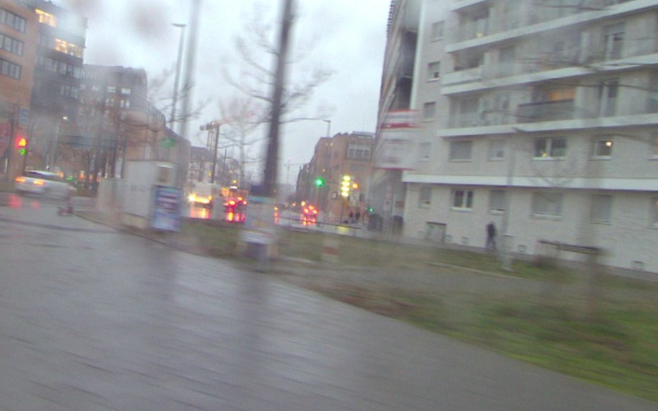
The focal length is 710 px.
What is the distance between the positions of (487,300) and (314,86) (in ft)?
23.5

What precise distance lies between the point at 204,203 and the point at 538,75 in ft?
214

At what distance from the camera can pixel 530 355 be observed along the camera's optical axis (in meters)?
7.99

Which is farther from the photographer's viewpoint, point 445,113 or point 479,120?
point 445,113

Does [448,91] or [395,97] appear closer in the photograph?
[448,91]

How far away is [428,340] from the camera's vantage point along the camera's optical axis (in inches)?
306

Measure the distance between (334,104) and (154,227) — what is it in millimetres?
5594

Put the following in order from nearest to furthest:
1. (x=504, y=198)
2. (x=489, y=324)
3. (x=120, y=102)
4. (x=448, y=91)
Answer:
(x=489, y=324), (x=120, y=102), (x=504, y=198), (x=448, y=91)

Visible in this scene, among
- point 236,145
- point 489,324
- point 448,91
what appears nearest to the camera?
point 489,324

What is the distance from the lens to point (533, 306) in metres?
12.7

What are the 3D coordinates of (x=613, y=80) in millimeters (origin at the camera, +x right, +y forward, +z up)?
(3666, 10020, 1579)

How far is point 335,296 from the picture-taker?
1031 centimetres

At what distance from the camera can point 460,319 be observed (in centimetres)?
1002

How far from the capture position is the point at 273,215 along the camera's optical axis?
1418 centimetres

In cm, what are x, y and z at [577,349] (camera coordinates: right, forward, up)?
(285, 886, -162)

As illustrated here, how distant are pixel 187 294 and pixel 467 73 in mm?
4846

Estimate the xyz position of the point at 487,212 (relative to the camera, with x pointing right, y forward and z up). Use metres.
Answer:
(9.64, 46.54, -0.46)

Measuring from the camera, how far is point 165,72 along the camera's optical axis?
2676cm

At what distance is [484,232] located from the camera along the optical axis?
4651 centimetres

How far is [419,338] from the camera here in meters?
7.87

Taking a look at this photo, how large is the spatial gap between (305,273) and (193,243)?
16.0 feet

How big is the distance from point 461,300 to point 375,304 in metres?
2.36

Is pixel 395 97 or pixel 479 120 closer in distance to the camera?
pixel 479 120
